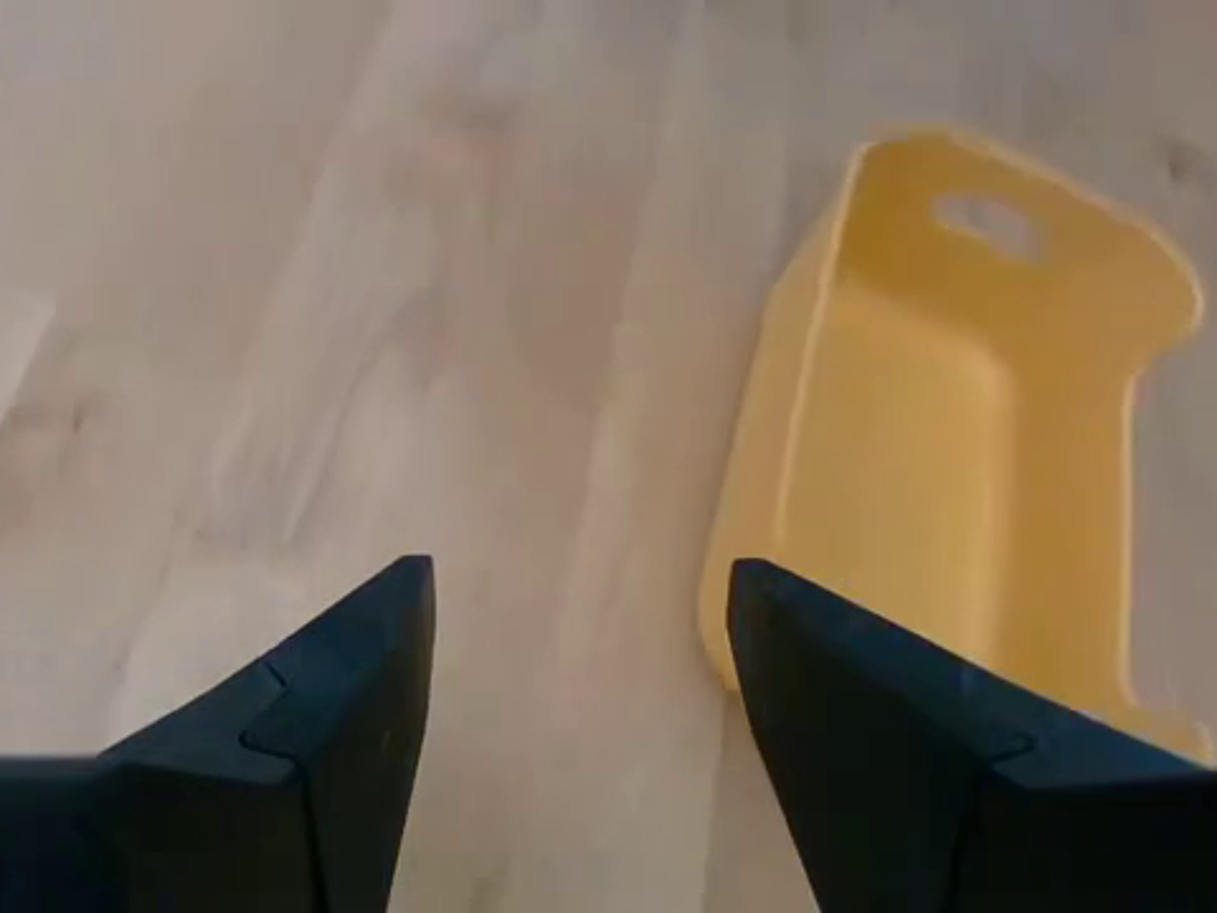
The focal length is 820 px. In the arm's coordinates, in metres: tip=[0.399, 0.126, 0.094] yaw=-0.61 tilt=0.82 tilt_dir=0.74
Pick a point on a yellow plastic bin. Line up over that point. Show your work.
Yellow plastic bin: at (1111, 280)
Spot straight below the gripper: (465, 714)
Offset right in the image ~ 0.168 m
Offset up in the image ~ 0.111 m
Image right, in the arm's axes = (cos(yaw), sin(yaw)) = (cos(-0.61), sin(-0.61)) = (0.820, -0.573)
Image up, in the arm's axes = (-sin(yaw), cos(yaw)) = (0.573, 0.820)
Move = offset right * image right + offset up * image up = 0.168 * (0.820, -0.573) + 0.111 * (0.573, 0.820) = (0.201, -0.005) m
Target = tip + move = (0.399, 0.126) + (0.201, -0.005) = (0.600, 0.121) m
Distance to move = sqrt(0.201**2 + (-0.005)**2) = 0.201 m
Already lined up (within 0.02 m)? 0.201 >= 0.02, so no
